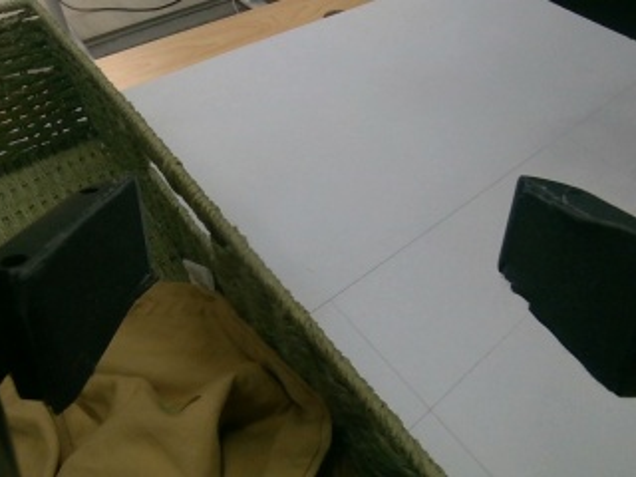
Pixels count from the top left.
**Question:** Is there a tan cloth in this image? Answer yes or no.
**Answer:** Yes.

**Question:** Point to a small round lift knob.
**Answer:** Small round lift knob not found.

